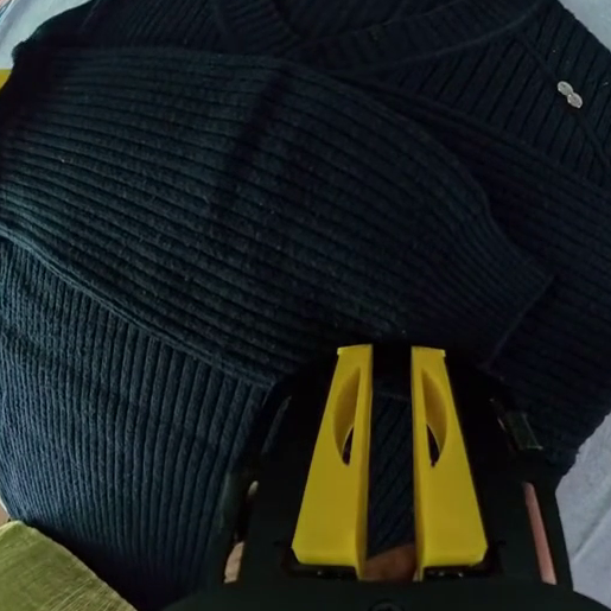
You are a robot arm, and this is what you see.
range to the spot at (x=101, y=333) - 9.3 inches
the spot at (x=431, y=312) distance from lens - 6.9 inches
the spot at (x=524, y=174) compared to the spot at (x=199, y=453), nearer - The spot at (x=524, y=174)
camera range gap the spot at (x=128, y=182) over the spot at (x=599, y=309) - 2.1 inches
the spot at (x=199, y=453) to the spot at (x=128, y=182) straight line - 7.6 inches
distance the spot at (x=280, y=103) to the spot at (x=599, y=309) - 9.0 inches
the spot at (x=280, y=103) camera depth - 6.9 inches
